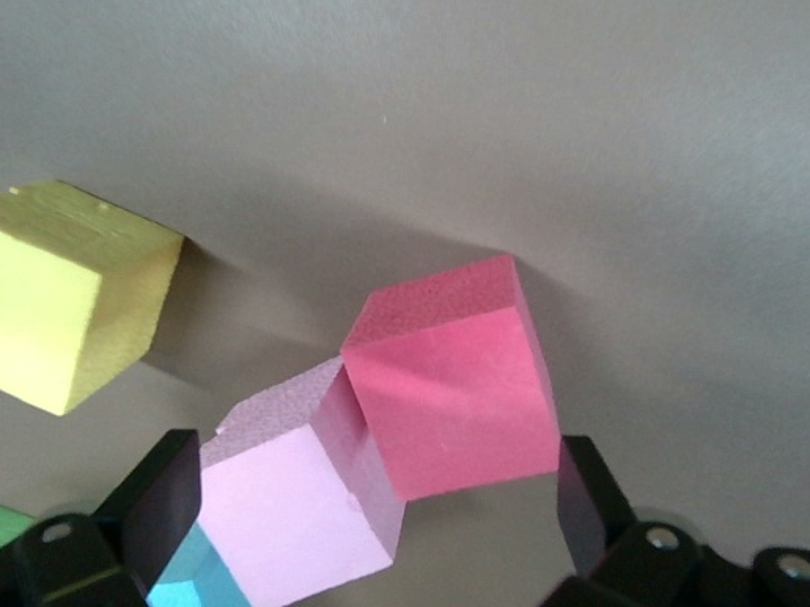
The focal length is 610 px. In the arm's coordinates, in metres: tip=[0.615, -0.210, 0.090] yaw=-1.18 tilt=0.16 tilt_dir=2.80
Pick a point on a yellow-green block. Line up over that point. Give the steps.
Yellow-green block: at (38, 294)
Where the gripper would land: (398, 403)
Gap right in the picture: about -0.123 m
Gap up in the picture: about 0.035 m
Picture right, in the arm's axes = (cos(yaw), sin(yaw)) = (cos(-1.18), sin(-1.18)) = (0.381, -0.925)
Picture up, in the arm's axes = (-sin(yaw), cos(yaw)) = (0.925, 0.381)
Move = gap right * picture right + gap up * picture up = -0.123 * (0.381, -0.925) + 0.035 * (0.925, 0.381) = (-0.014, 0.127) m
New position = tip + move = (0.615, -0.210) + (-0.014, 0.127) = (0.601, -0.083) m
Length of the move = sqrt((-0.014)^2 + 0.127^2) = 0.128 m
Lined up already (within 0.02 m)? 0.128 >= 0.02, so no
